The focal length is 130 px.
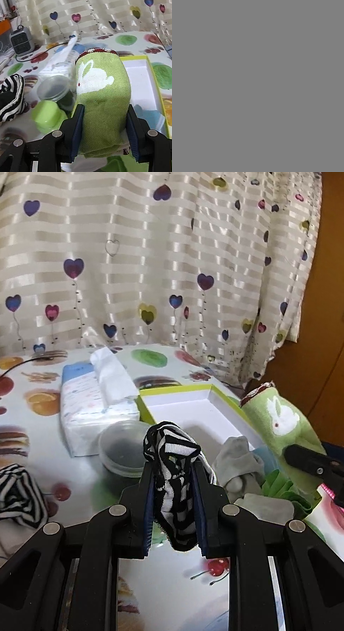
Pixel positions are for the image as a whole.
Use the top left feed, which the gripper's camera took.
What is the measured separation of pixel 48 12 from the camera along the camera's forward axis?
2.028 feet

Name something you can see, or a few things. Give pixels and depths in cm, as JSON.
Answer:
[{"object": "green-rimmed white box", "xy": [138, 68], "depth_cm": 32.5}, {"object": "white rabbit", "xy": [102, 85], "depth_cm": 12.1}, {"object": "green lid", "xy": [47, 115], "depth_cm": 20.3}]

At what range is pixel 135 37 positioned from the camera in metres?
0.467

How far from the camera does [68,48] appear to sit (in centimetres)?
31.9

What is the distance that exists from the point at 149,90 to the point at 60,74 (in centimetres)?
19.7

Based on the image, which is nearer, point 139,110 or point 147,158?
point 147,158

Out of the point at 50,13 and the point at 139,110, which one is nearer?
the point at 139,110

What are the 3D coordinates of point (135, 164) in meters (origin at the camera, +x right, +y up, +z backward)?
(0.054, -0.094, -0.128)

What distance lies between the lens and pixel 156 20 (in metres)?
0.540

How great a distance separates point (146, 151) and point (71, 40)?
35.7 cm

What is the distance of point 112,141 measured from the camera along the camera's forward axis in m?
0.096

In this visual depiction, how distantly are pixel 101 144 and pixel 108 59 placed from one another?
85 millimetres

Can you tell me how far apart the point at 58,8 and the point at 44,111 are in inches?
23.48

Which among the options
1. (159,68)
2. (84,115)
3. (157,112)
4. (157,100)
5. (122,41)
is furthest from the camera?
(122,41)

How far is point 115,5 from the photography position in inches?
22.07

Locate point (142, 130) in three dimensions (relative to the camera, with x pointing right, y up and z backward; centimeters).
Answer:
(3.8, -3.1, -8.1)

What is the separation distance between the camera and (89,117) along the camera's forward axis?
10.8 cm

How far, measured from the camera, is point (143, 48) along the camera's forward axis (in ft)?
1.292
